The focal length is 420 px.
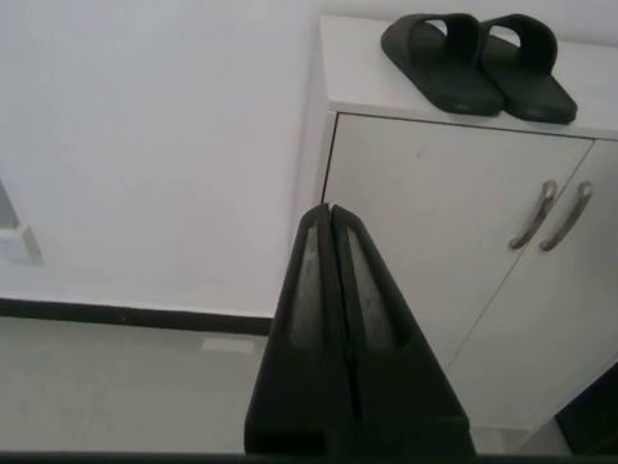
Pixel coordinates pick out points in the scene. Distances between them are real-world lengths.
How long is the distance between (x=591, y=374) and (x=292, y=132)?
0.633m

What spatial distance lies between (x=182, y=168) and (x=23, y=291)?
0.536 meters

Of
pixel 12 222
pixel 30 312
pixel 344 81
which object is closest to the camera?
pixel 344 81

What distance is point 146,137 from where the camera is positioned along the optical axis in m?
0.694

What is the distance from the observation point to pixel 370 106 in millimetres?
363

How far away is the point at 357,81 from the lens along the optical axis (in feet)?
1.295

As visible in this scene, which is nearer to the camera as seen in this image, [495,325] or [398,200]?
[398,200]

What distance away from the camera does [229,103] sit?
66.2 centimetres

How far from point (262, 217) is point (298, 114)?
223 millimetres

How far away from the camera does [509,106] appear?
385 mm

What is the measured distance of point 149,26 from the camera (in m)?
0.587

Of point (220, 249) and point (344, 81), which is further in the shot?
point (220, 249)

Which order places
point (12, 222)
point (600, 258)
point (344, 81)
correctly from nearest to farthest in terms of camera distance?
point (344, 81) < point (600, 258) < point (12, 222)

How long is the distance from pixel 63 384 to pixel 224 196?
0.568 m

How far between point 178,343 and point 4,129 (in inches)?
22.67

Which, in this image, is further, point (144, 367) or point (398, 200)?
point (144, 367)

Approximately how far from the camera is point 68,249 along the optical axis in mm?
851

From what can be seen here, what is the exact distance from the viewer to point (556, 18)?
611 mm

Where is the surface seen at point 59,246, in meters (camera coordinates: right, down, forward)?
(-0.518, 0.030, 0.844)

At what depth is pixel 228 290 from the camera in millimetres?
951

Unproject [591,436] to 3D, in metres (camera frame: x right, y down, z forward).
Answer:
(0.610, 0.441, 0.903)

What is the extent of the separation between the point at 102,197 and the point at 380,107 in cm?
60.7

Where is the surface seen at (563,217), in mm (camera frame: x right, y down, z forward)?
(278, -16, 462)
